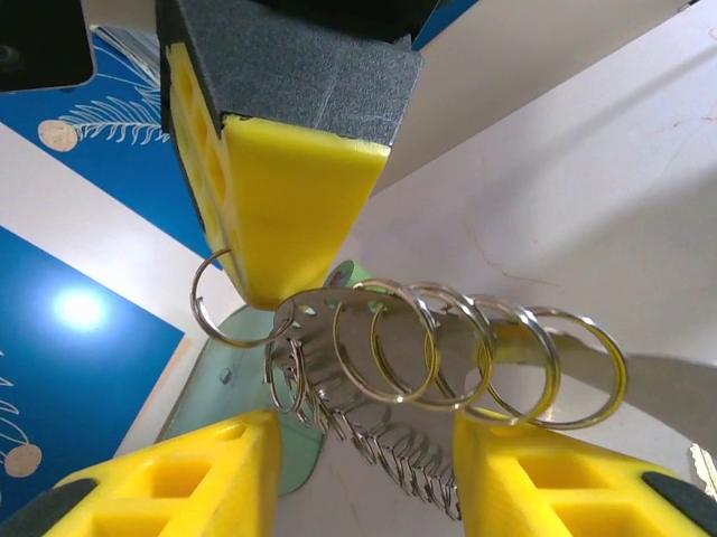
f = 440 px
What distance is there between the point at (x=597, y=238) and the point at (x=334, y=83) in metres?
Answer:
I get 0.337 metres.
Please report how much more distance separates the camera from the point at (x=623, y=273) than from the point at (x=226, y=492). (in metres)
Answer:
Close to 0.263 metres.
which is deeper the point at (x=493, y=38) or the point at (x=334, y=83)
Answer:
The farther one is the point at (x=493, y=38).
